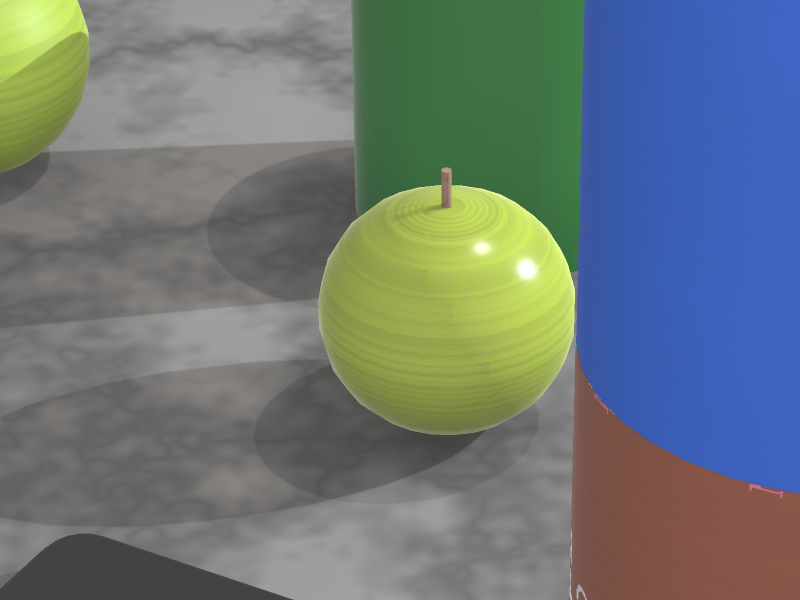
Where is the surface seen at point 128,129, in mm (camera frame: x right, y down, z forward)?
(-83, -52, 863)

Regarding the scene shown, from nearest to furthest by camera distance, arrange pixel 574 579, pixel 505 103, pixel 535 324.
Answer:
1. pixel 574 579
2. pixel 535 324
3. pixel 505 103

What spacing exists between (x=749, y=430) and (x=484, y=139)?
0.344 m

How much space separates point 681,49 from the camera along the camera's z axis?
0.401 metres

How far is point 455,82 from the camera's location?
2.477 ft

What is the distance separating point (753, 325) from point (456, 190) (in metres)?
0.297

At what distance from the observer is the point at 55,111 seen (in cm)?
81.5

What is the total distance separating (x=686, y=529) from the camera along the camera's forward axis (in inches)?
17.33

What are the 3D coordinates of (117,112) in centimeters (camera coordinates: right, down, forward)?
(-8.7, -5.8, 87.3)

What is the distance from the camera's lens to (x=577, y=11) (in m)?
0.745

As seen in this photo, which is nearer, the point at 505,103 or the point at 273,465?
the point at 273,465

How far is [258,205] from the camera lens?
2.696 feet

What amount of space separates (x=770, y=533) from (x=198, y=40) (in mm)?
513

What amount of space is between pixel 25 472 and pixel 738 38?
35.3 centimetres

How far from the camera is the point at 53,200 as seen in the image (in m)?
0.826

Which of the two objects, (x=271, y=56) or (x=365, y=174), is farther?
(x=271, y=56)

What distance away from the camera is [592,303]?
17.52 inches

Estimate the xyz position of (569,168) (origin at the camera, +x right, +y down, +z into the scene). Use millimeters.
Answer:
(46, -36, 769)

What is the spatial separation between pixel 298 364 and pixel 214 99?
6.16 inches

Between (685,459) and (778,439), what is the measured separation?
0.057 feet

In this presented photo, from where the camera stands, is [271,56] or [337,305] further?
[271,56]

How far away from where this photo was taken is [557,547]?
26.67 inches

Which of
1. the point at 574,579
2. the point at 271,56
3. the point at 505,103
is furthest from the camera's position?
the point at 271,56
